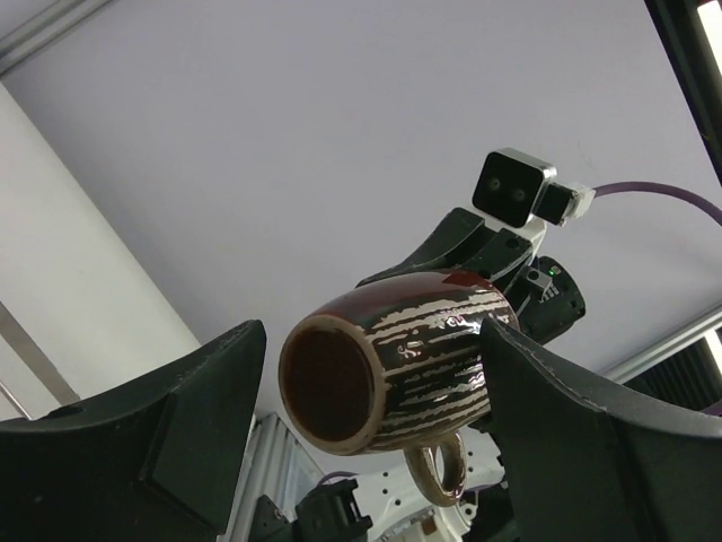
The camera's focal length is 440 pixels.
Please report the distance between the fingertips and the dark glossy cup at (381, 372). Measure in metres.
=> 0.029 m
